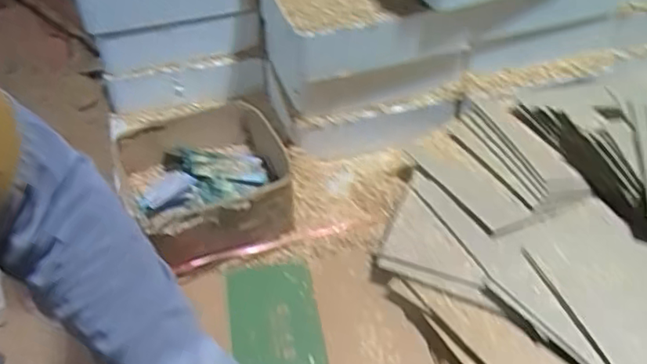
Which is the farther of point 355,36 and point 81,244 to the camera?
point 355,36

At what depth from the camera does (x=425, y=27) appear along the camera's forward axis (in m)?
0.791

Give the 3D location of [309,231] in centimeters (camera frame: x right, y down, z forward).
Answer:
(-1.8, 5.9, 74.3)

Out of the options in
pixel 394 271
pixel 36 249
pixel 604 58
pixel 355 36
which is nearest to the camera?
pixel 36 249

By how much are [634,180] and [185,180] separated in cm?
53.0

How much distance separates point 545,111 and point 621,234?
0.192 meters

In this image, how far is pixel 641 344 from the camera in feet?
1.987

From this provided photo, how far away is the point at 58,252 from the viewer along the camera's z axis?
0.398m

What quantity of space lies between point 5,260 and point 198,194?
0.327m

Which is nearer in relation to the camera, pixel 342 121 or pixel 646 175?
pixel 646 175

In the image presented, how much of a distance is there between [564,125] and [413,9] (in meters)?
0.242

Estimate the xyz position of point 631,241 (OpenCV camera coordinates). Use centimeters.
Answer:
(34.9, 6.7, 69.3)

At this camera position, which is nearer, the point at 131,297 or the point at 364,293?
the point at 131,297

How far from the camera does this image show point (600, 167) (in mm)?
749

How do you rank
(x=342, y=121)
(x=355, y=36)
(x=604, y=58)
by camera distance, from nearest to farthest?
(x=355, y=36), (x=342, y=121), (x=604, y=58)

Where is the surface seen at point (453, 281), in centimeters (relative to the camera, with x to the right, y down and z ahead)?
(14.1, 10.7, 66.1)

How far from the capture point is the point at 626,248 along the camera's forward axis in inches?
26.95

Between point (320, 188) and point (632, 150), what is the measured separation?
1.290 feet

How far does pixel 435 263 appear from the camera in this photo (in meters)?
0.679

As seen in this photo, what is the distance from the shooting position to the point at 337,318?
66.7 centimetres

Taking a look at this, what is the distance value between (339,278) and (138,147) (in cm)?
29.7

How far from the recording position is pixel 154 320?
41.7cm

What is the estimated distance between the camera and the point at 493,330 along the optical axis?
2.058 ft
